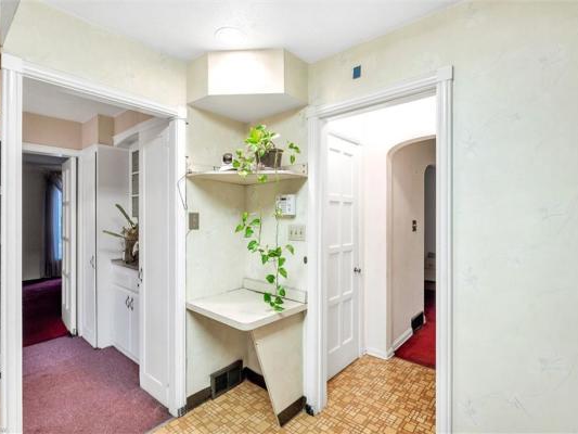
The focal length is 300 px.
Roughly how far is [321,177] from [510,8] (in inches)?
49.9

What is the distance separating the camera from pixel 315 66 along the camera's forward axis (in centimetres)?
205

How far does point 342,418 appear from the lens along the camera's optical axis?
6.53 feet

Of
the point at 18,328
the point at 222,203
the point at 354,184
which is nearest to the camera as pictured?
the point at 18,328

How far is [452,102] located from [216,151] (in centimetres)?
159

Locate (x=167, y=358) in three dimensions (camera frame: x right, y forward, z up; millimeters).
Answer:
(-850, 2097, -993)

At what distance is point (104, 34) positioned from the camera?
170cm

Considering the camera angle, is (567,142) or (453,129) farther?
(453,129)

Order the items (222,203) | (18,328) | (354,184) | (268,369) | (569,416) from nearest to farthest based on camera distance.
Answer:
1. (569,416)
2. (18,328)
3. (268,369)
4. (222,203)
5. (354,184)

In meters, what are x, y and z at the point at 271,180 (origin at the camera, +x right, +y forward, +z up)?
(-0.13, 2.24, 0.27)

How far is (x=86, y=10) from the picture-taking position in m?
1.54

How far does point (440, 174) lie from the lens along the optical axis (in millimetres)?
1482

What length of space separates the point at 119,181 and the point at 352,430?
3.14 meters

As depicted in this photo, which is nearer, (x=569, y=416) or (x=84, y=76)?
(x=569, y=416)

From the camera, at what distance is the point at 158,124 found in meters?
2.20

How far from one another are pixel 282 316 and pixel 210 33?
1740 millimetres

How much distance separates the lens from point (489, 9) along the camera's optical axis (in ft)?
4.48

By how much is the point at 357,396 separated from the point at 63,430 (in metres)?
1.97

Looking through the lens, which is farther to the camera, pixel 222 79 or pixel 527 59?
pixel 222 79

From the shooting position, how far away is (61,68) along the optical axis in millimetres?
1542

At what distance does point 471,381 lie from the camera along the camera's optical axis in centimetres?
142

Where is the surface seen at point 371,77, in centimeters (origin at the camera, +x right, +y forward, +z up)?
(50, 177, 84)

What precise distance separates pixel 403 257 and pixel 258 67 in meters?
2.35
